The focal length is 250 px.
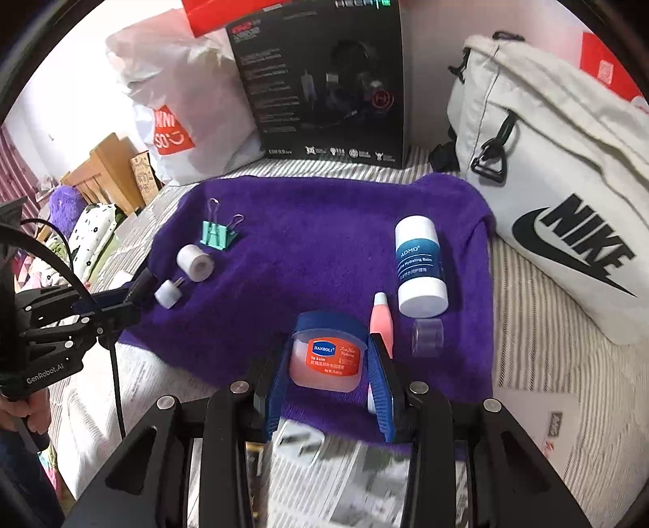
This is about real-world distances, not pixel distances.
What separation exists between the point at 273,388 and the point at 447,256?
0.18 m

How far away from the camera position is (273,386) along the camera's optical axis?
79mm

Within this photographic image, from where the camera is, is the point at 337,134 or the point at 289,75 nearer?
the point at 289,75

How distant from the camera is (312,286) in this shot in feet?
0.69

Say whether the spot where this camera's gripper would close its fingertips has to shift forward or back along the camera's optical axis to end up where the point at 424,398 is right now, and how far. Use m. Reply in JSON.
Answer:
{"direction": "back", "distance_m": 0.058}

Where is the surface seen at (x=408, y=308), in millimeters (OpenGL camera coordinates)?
(55, -22, -168)

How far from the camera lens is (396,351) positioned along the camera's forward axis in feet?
0.56

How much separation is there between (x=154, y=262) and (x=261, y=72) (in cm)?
26.5

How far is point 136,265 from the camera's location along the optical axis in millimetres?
281

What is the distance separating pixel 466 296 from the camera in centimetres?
17.4

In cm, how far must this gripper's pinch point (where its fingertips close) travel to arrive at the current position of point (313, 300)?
7.7

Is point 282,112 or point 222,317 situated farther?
point 282,112

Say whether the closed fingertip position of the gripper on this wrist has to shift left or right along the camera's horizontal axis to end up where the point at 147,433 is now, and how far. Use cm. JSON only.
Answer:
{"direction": "left", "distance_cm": 5.6}

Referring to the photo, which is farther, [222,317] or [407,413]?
[222,317]

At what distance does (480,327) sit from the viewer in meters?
0.14

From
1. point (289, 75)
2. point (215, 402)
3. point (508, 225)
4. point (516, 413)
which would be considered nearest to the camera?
point (215, 402)

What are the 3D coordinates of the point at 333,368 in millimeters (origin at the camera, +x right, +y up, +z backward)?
(1, -40, -103)

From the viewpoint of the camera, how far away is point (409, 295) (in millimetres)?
160

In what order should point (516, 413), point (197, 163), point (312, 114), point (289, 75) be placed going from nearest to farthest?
point (516, 413), point (289, 75), point (312, 114), point (197, 163)

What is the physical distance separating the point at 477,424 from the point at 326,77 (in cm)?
32.1

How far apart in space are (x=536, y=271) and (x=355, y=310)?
19.0 cm

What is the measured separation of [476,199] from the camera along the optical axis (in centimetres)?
18.7

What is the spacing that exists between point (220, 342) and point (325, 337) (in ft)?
0.42

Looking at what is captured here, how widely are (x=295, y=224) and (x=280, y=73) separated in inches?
7.73

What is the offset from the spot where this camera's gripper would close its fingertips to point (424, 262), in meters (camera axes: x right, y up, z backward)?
(0.065, 0.047, -0.037)

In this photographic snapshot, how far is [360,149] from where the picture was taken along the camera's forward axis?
0.29 meters

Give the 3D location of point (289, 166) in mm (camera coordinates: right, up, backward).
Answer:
(-60, 162, -338)
